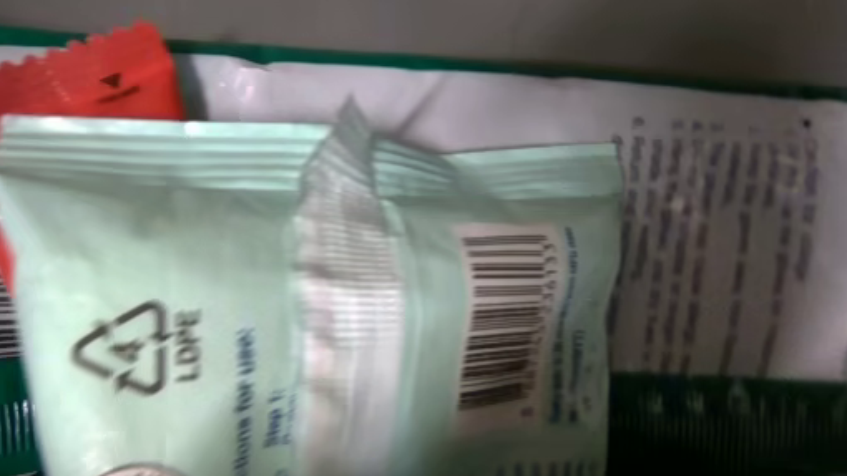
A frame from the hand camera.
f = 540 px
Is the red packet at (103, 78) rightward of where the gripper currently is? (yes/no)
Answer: No.
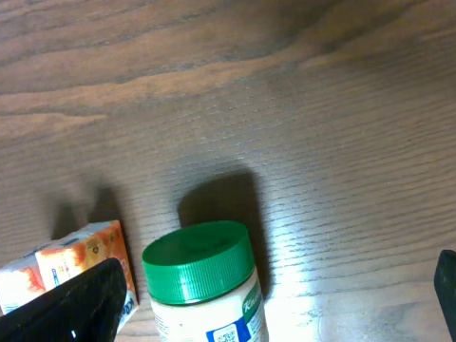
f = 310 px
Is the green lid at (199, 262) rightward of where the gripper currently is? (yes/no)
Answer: No.
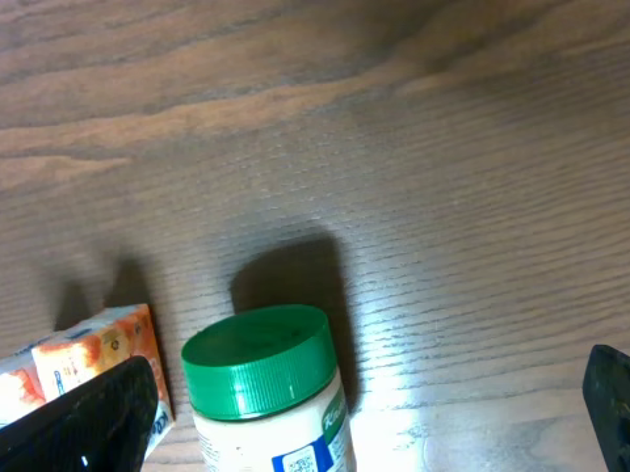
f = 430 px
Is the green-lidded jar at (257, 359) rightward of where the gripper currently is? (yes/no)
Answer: No.
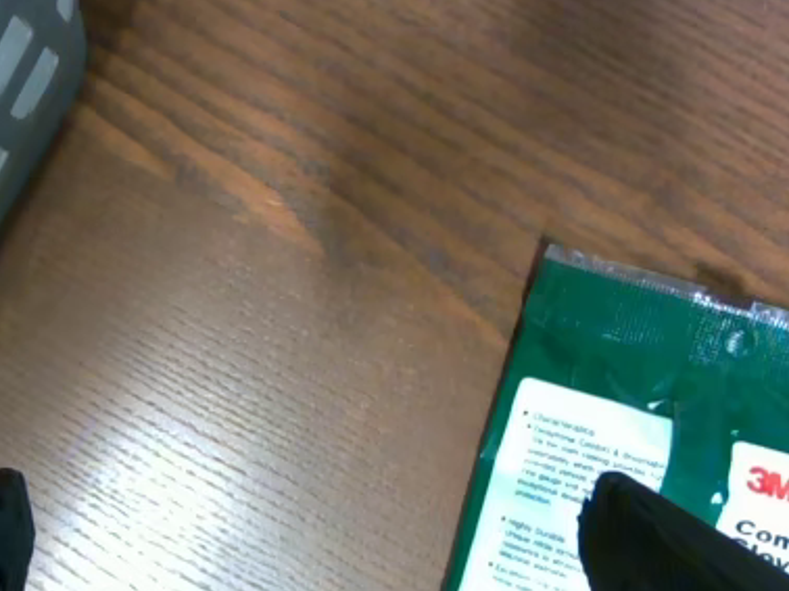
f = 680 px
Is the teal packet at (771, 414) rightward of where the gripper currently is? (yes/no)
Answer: Yes.
